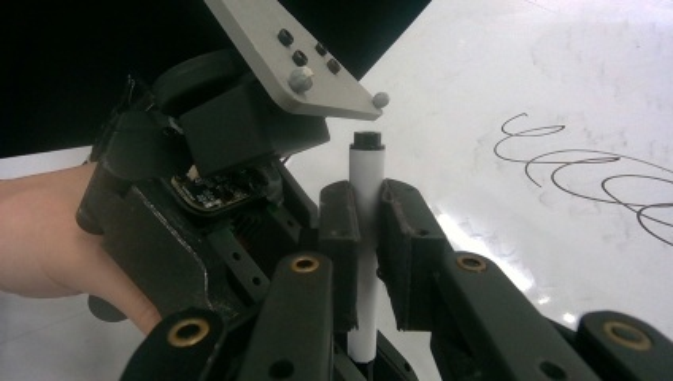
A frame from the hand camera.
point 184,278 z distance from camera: 3.0 inches.
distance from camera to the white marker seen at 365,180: 4.9 inches.
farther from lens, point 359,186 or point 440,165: Point 440,165.
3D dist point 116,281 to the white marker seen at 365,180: 3.3 inches.
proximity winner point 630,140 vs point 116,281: Point 116,281.
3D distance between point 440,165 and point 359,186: 5.7 inches.
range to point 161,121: 3.6 inches.
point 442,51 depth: 11.8 inches.
